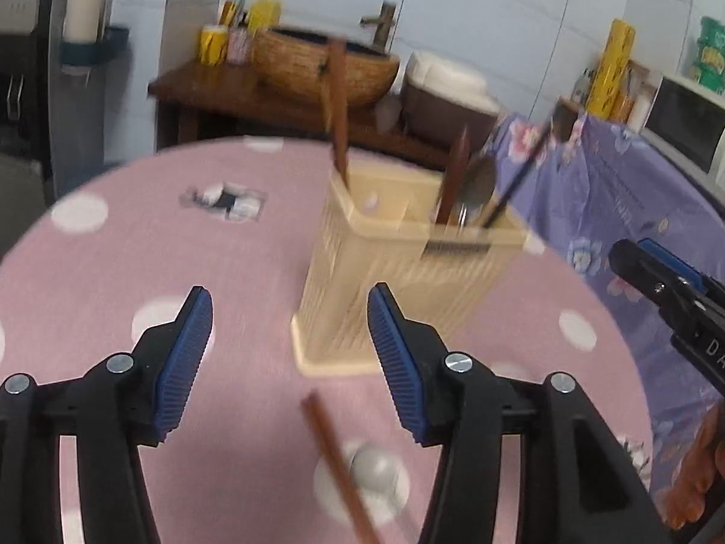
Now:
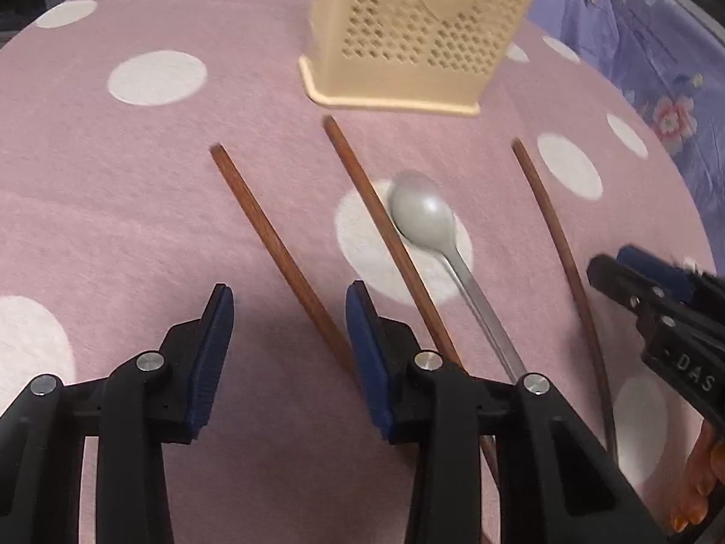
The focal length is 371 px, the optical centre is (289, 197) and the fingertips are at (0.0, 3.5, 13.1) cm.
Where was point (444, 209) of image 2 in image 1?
[390, 466]
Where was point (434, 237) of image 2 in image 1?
[381, 485]
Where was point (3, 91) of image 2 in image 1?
[29, 309]
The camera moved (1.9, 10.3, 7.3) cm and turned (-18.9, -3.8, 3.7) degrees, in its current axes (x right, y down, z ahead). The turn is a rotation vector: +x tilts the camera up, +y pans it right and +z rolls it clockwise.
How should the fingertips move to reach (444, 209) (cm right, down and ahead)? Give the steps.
Same point in image 1: (390, 466)
Lens distortion: too large to triangulate
Depth ≈ 17.0 cm
Right of the camera ≈ 7.5 cm
Down from the camera ≈ 0.6 cm
From the fingertips = (right, down, depth) - fingertips = (7.5, 0.6, 17.0) - (0.0, 3.5, 13.1) = (7.5, -2.9, 3.9) cm
Between the fingers? no
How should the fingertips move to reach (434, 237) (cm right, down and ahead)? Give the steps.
Same point in image 1: (381, 485)
Lens distortion: too large to triangulate
Depth ≈ 16.5 cm
Right of the camera ≈ 6.8 cm
Down from the camera ≈ 1.9 cm
From the fingertips = (right, down, depth) - fingertips = (6.8, 1.9, 16.5) - (0.0, 3.5, 13.1) = (6.8, -1.6, 3.4) cm
Between the fingers? no
